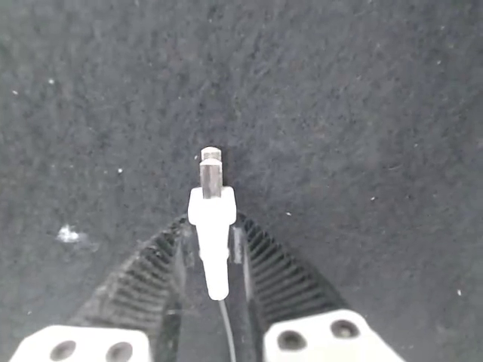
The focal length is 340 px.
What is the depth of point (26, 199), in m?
0.11
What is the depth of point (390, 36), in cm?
10.7
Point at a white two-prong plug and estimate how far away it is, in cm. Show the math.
Position in the image: (213, 244)
Endpoints: (212, 147), (212, 299)
Apparent size = 299 − 147 = 152 px
True size ≈ 5.5 cm
Distance = focal length × true size ÷ apparent size = 340 × 5.5 ÷ 152 = 12.3 cm
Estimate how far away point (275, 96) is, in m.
0.11
